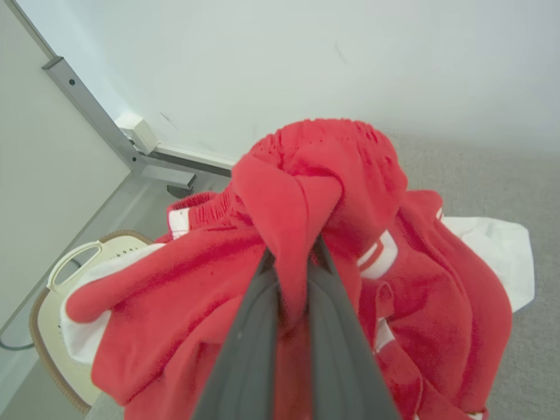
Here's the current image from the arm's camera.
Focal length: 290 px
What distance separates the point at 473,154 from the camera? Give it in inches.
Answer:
10.4
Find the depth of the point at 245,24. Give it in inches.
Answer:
17.2
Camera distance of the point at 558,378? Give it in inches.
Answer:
5.6
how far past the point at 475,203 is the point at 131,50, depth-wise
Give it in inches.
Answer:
13.7
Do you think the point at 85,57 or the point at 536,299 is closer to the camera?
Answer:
point at 536,299
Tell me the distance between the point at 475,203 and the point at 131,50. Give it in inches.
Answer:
25.6
